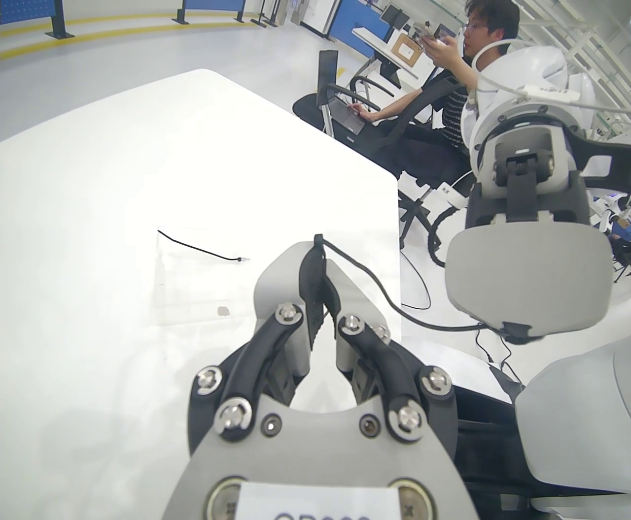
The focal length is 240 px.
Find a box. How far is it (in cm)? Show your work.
Location: (406, 49)
Endpoints: (396, 41), (418, 58)
Span in the image = √((418 − 396)² + (58 − 41)²) = 28 px
True span ≈ 24.6 cm
Distance from the camera = focal length × true span ÷ span in the image = 240 × 24.6 ÷ 28 = 210.9 cm
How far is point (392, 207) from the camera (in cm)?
56.5
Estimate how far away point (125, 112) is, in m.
0.366
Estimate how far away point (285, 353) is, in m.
0.084
